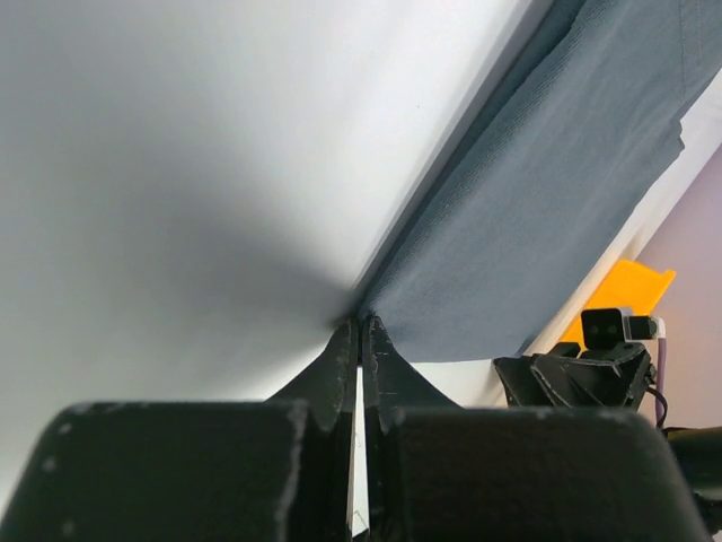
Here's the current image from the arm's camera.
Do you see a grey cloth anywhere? Yes.
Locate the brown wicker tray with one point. Not in the image.
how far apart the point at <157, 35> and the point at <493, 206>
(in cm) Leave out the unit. 13.6
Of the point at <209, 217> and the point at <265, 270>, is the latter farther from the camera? Yes.
